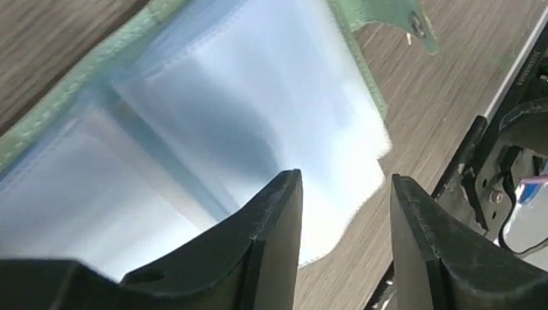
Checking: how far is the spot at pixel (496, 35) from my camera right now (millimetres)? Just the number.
289

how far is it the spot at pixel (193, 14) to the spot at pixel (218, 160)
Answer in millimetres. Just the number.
43

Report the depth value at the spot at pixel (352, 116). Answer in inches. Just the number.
7.4

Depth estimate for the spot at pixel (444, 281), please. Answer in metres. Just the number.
0.069

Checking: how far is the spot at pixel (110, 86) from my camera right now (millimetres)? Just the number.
132

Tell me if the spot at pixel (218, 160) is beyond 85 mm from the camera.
yes

